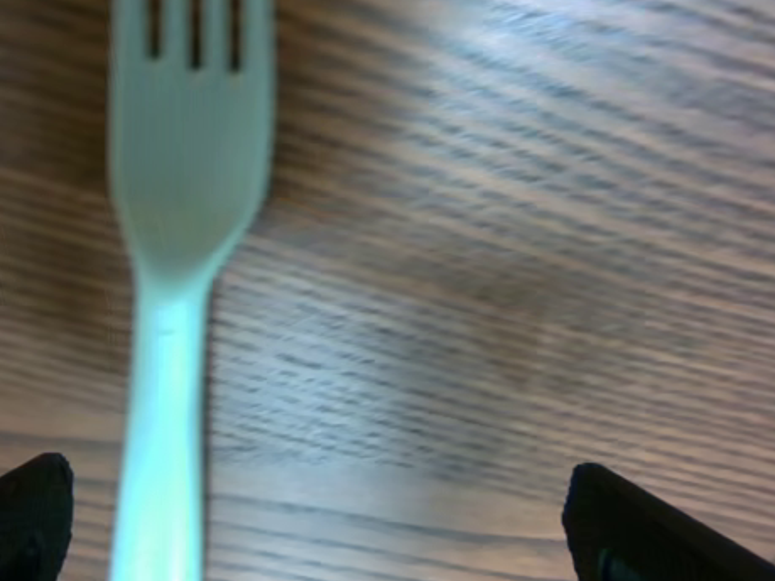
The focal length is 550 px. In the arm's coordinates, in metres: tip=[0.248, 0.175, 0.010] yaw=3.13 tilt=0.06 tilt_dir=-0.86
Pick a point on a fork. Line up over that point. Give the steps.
Fork: pixel (191, 117)
Going straight down, the gripper lands at: (322, 411)
Offset right in the image ≈ -0.022 m
Offset up in the image ≈ 0.059 m
Image right, in the arm's axes = (cos(yaw), sin(yaw)) = (cos(3.13), sin(3.13)) = (-1.000, 0.012)
Image up, in the arm's axes = (-sin(yaw), cos(yaw)) = (-0.012, -1.000)
Move = offset right × image right + offset up × image up = -0.022 × (-1.000, 0.012) + 0.059 × (-0.012, -1.000) = (0.021, -0.059) m
Goal = tip + move = (0.248, 0.175) + (0.021, -0.059) = (0.269, 0.116) m
Length of the move = √(0.021² + (-0.059)²) = 0.063 m
Lined up before moving (within 0.02 m)? 0.063 ≥ 0.02, so no
